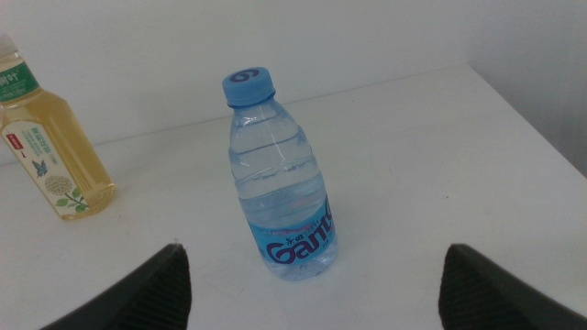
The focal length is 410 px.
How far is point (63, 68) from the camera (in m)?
0.608
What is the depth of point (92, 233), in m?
0.453
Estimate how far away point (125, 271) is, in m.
0.383
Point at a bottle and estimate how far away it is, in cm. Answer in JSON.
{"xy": [273, 165], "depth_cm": 27.8}
